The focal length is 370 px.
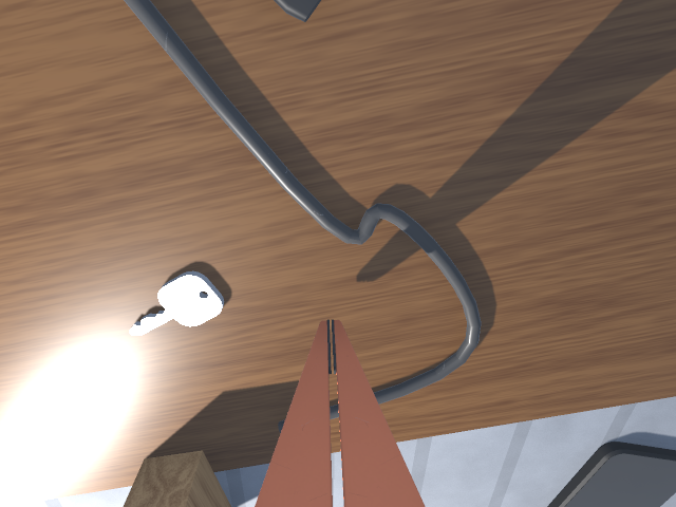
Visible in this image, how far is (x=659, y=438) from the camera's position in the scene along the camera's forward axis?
9.34 inches

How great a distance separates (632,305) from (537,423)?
0.296 ft

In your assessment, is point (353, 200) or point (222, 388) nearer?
point (353, 200)

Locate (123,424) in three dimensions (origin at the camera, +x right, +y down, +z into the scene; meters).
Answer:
(-0.121, 0.096, 0.210)

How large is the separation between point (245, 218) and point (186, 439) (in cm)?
14.7

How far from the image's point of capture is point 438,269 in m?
0.17

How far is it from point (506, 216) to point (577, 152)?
0.04 m

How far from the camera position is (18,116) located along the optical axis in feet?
0.44

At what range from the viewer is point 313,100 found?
0.14m

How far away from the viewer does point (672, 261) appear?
0.17 metres

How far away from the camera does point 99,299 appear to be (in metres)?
0.17

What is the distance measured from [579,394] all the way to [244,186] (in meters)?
0.22

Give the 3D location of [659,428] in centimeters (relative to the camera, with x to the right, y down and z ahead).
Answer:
(20.1, 10.9, 23.2)

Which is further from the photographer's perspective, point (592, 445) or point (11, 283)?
point (592, 445)

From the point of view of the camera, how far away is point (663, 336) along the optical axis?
7.68 inches

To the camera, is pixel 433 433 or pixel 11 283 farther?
pixel 433 433

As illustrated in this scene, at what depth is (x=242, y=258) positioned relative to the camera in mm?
164
